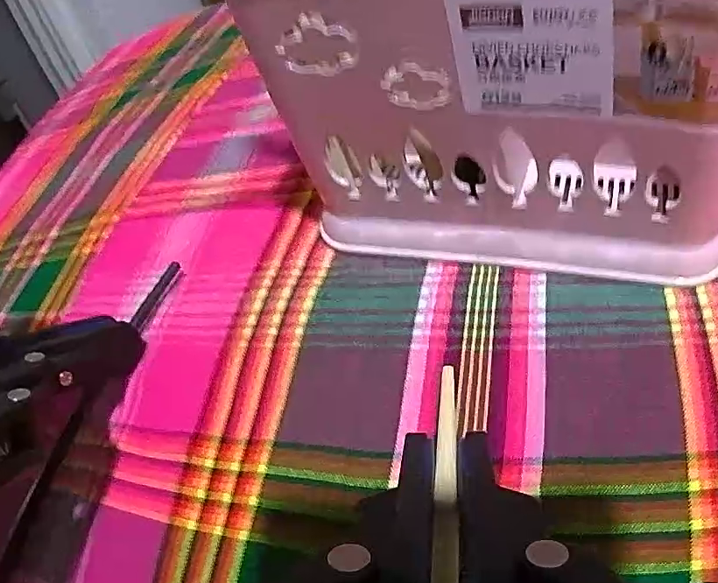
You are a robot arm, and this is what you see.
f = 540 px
Prompt: If I'm looking through this camera, how far away is pixel (694, 159)?
Response: ~11.3 centimeters

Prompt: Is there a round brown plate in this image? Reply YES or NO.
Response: NO

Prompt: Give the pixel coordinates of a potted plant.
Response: not in view

Prompt: How much distance separates the camera from pixel (80, 142)?
Response: ~38.0 centimeters

Prompt: At which pixel can you see a pale wooden chopstick, and how far away, in centimetres?
Response: (446, 420), 13.0 centimeters

Prompt: Find a pink utensil basket. Give the pixel, then the depth in centimetres.
Response: (514, 79), 12.0 centimeters

